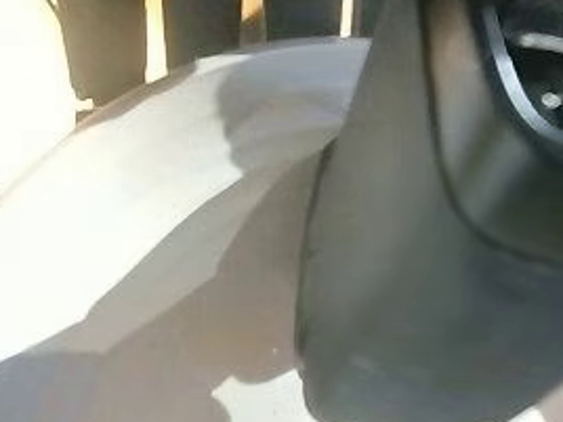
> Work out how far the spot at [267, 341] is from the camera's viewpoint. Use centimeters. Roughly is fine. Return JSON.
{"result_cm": 12}
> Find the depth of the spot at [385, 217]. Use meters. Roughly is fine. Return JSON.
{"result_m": 0.07}
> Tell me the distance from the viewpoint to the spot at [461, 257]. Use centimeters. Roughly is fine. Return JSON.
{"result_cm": 7}
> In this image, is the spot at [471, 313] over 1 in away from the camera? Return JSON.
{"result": true}
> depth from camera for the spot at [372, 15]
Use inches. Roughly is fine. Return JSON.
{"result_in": 4}
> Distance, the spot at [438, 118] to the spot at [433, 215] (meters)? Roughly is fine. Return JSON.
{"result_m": 0.01}
